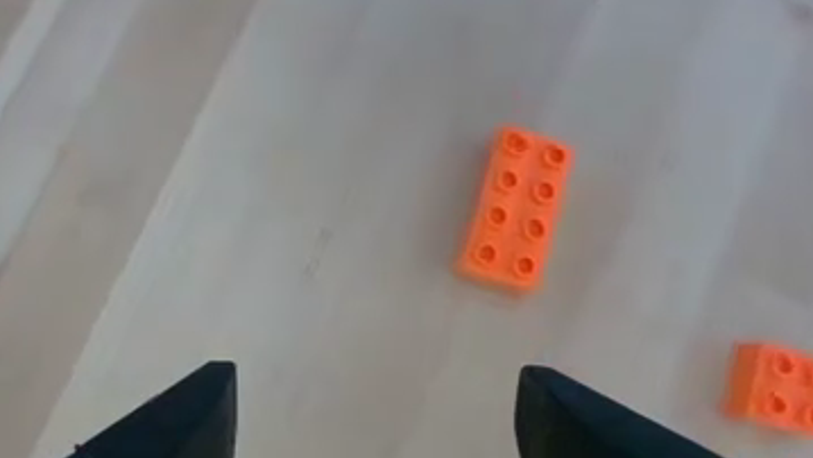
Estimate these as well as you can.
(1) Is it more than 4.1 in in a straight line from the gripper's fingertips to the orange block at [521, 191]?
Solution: Yep.
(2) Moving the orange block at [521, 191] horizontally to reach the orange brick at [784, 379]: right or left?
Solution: Right.
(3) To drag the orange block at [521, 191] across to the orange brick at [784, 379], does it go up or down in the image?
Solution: Down.
